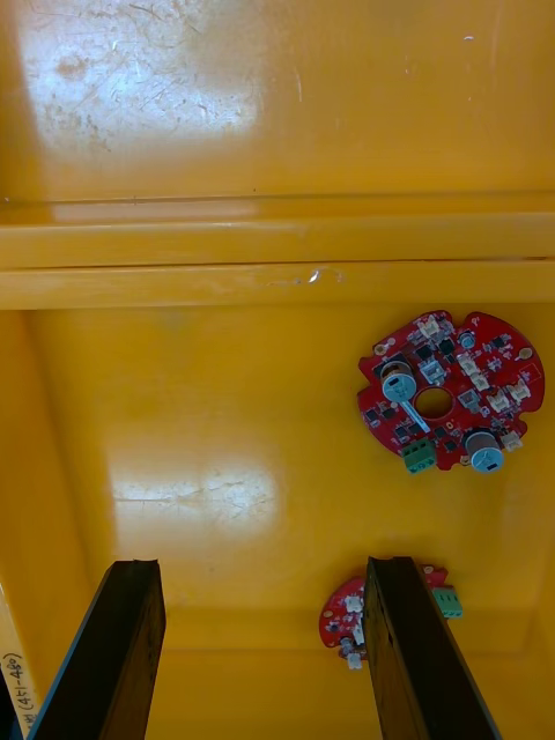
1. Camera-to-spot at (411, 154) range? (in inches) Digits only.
8.0
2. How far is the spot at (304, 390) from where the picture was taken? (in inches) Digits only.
9.7
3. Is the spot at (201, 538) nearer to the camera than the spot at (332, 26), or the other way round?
spot at (332, 26)
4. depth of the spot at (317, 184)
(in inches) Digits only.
8.3
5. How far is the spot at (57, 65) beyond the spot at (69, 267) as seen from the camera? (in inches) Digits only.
1.3
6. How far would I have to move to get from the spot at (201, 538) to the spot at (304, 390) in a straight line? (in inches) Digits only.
4.8
